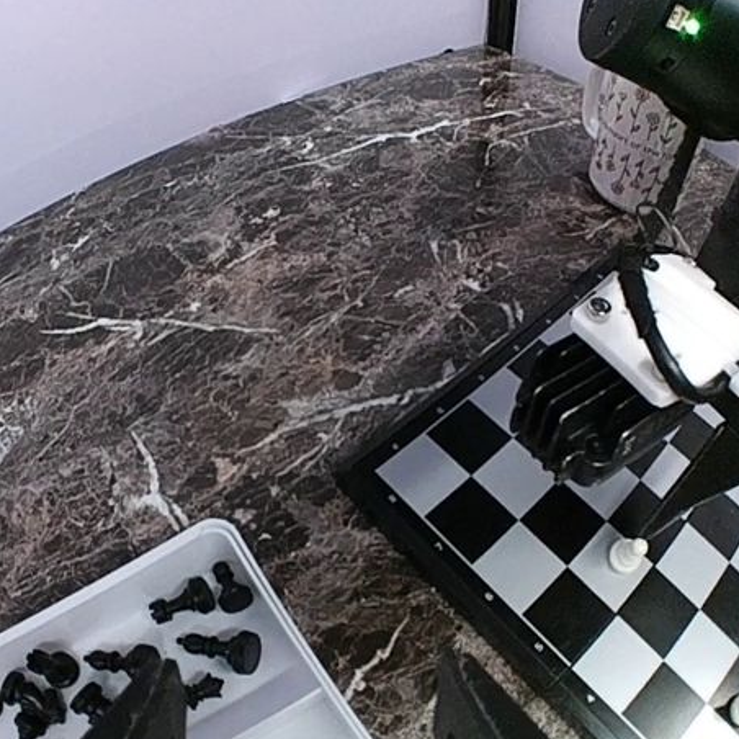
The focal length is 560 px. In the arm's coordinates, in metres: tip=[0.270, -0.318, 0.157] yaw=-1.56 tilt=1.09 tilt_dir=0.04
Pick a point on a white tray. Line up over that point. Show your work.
White tray: at (283, 721)
Where the gripper would land: (330, 730)
Error right in the picture ≈ -0.019 m
Error up in the picture ≈ 0.004 m
Picture right, in the arm's axes = (cos(yaw), sin(yaw)) = (cos(-1.56), sin(-1.56)) = (0.011, -1.000)
Picture up, in the arm's axes = (-sin(yaw), cos(yaw)) = (1.000, 0.011)
Move = error right × picture right + error up × picture up = -0.019 × (0.011, -1.000) + 0.004 × (1.000, 0.011) = (0.004, 0.019) m
Goal = tip + move = (0.270, -0.318) + (0.004, 0.019) = (0.274, -0.299) m
Distance to move = √(0.004² + 0.019²) = 0.019 m
Lined up already (within 0.02 m)? 0.019 < 0.02, so yes
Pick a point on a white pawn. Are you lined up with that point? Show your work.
White pawn: at (628, 550)
Where the gripper would land: (330, 730)
Error right in the picture ≈ 0.140 m
Error up in the picture ≈ 0.061 m
Picture right, in the arm's axes = (cos(yaw), sin(yaw)) = (cos(-1.56), sin(-1.56)) = (0.011, -1.000)
Picture up, in the arm's axes = (-sin(yaw), cos(yaw)) = (1.000, 0.011)
Move = error right × picture right + error up × picture up = 0.140 × (0.011, -1.000) + 0.061 × (1.000, 0.011) = (0.063, -0.139) m
Goal = tip + move = (0.270, -0.318) + (0.063, -0.139) = (0.333, -0.457) m
Distance to move = √(0.063² + (-0.139)²) = 0.153 m
Lined up (within 0.02 m)? 0.153 ≥ 0.02, so no
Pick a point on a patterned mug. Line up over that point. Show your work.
Patterned mug: at (643, 156)
Where the gripper would land: (330, 730)
Error right in the picture ≈ 0.257 m
Error up in the picture ≈ 0.332 m
Picture right, in the arm's axes = (cos(yaw), sin(yaw)) = (cos(-1.56), sin(-1.56)) = (0.011, -1.000)
Picture up, in the arm's axes = (-sin(yaw), cos(yaw)) = (1.000, 0.011)
Move = error right × picture right + error up × picture up = 0.257 × (0.011, -1.000) + 0.332 × (1.000, 0.011) = (0.335, -0.253) m
Goal = tip + move = (0.270, -0.318) + (0.335, -0.253) = (0.605, -0.571) m
Distance to move = √(0.335² + (-0.253)²) = 0.420 m
Lined up already (within 0.02 m)? 0.420 ≥ 0.02, so no
